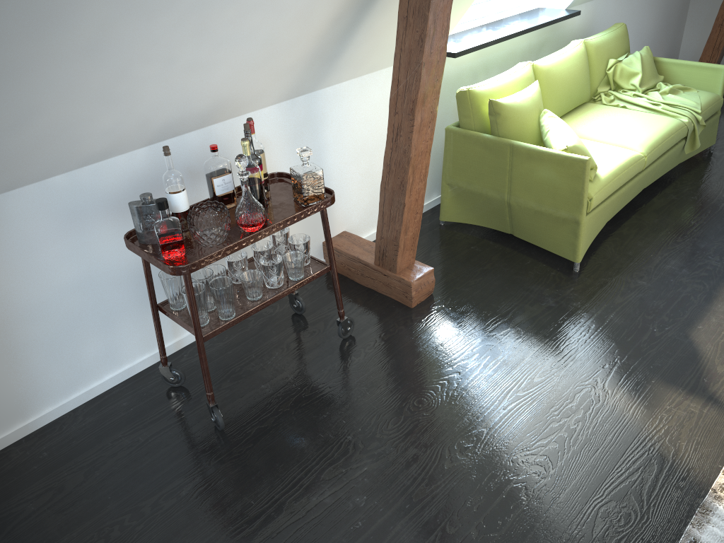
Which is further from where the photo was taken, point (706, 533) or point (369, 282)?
point (369, 282)

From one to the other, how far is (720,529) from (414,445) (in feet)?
3.29

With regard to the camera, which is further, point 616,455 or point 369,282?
point 369,282

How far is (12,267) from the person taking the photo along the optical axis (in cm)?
222

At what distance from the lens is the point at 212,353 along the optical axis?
112 inches

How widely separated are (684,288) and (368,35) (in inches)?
76.7

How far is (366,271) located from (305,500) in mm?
1323

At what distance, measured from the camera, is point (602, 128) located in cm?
376

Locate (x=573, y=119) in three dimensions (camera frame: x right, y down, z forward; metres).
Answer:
(1.32, -0.95, 3.92)

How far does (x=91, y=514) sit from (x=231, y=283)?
914mm

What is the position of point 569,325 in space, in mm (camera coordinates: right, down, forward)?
(952, 248, 2877)

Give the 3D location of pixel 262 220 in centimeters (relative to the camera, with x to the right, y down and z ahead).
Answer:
(-36, -19, 227)

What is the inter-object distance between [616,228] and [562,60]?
1112 mm

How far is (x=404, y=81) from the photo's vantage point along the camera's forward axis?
2.51m

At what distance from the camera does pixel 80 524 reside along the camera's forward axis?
2.10 meters

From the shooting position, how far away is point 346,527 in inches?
80.2

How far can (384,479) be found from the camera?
2194 millimetres

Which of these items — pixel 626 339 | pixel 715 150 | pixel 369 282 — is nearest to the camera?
pixel 626 339

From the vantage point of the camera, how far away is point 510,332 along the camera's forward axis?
2856 mm

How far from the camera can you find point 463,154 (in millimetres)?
3462

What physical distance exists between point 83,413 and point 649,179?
3.34 meters

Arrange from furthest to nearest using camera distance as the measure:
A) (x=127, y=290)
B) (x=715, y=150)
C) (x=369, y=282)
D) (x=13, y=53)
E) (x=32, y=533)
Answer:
(x=715, y=150) > (x=369, y=282) > (x=127, y=290) > (x=32, y=533) > (x=13, y=53)

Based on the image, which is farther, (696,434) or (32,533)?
(696,434)
